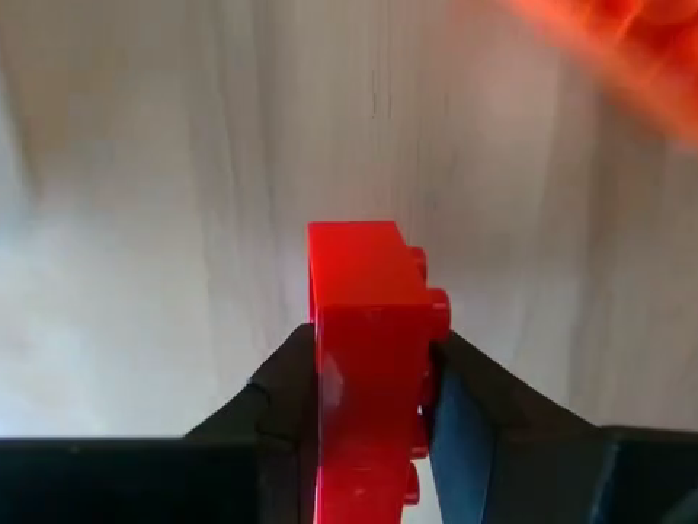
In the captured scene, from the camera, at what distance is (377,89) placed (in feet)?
0.366

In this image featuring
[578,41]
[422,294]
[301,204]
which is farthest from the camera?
[301,204]

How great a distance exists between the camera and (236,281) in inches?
5.25

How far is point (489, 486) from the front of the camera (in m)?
0.066

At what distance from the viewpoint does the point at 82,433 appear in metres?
0.161

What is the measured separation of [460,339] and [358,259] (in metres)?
0.026

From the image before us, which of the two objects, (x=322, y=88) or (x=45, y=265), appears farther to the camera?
(x=45, y=265)

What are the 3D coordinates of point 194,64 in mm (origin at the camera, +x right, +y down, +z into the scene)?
(-38, -48, 113)

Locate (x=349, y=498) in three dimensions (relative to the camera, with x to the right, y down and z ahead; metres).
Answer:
(0.000, 0.047, 0.092)

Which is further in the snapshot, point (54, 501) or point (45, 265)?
point (45, 265)

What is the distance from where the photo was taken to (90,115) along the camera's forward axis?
0.120 meters

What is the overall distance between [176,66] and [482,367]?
98 millimetres

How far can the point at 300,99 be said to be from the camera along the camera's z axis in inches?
4.49

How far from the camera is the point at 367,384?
0.269 ft

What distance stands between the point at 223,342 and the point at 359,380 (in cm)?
7.2

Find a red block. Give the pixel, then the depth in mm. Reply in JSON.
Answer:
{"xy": [365, 350], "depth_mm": 79}

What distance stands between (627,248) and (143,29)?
0.428 feet

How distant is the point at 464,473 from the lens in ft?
0.243
